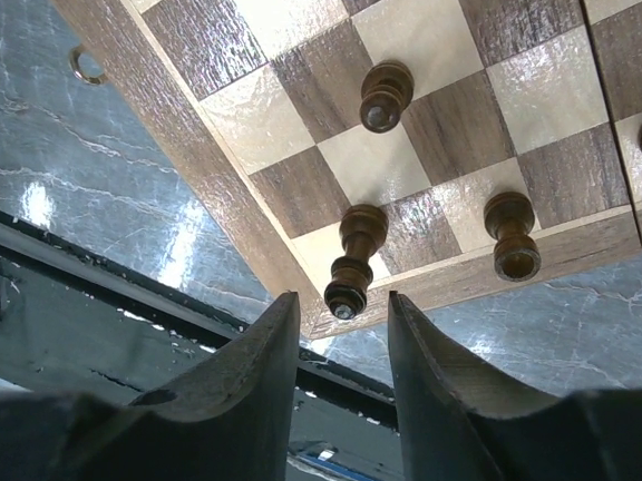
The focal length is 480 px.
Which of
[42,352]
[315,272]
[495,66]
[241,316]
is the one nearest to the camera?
[495,66]

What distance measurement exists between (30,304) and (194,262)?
115 millimetres

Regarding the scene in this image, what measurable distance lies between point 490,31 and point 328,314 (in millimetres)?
128

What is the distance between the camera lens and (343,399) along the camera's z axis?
28.5 cm

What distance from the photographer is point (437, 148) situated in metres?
0.158

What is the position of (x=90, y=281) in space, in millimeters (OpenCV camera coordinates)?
(-128, 23, 276)

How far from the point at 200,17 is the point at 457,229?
0.365 ft

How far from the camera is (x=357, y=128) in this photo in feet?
0.525

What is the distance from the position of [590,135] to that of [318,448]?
0.829 feet

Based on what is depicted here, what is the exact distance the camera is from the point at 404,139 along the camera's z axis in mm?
159

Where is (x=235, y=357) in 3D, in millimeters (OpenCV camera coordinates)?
(-16, 23, 94)

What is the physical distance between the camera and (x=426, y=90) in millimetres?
148

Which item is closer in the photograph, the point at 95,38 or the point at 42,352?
the point at 95,38

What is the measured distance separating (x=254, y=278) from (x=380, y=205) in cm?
9.2

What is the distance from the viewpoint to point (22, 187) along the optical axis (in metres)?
0.239

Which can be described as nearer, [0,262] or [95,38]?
[95,38]

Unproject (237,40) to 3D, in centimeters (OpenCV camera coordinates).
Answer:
(-2.6, -6.3, 15.2)

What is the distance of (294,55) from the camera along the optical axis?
0.151m

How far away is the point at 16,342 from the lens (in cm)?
30.6

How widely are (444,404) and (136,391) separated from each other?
0.946ft

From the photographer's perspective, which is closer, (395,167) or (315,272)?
(395,167)

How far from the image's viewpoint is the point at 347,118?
159 millimetres

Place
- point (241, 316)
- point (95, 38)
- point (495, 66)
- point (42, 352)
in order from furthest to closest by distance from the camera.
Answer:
1. point (42, 352)
2. point (241, 316)
3. point (95, 38)
4. point (495, 66)
